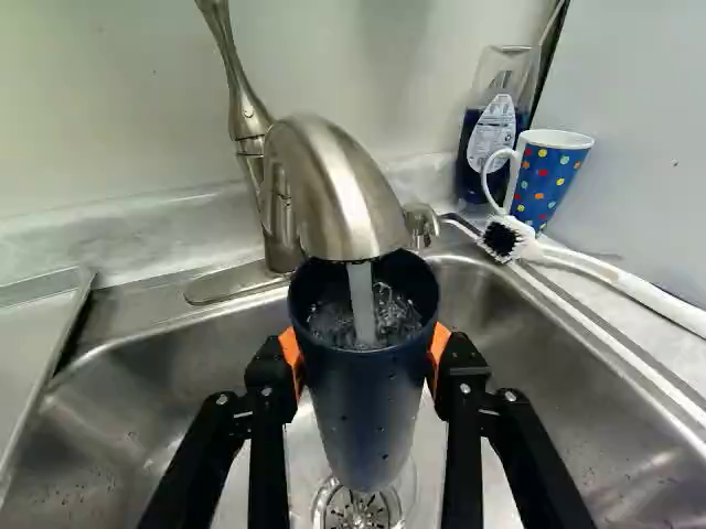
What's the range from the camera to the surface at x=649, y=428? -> 9.3 in
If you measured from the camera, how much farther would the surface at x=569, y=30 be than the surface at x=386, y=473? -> 7.3 in
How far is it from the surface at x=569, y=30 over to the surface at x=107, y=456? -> 30.0 in
